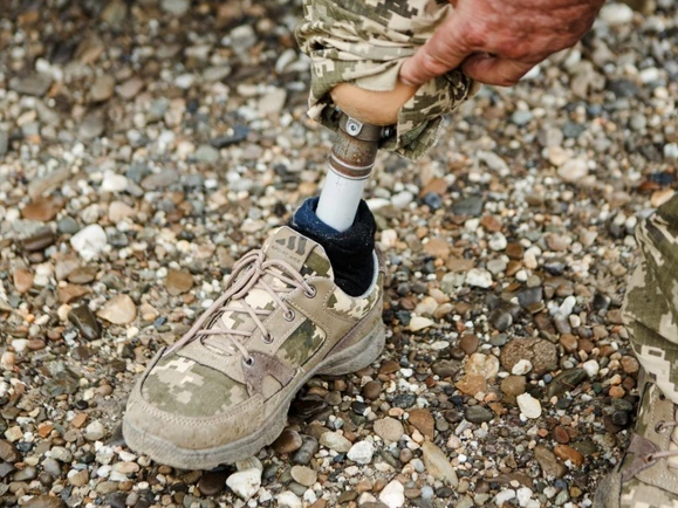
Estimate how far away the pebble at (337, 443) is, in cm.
216.2
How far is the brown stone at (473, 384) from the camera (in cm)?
233.4
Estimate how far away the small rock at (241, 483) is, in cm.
205.5
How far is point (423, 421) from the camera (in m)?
2.221
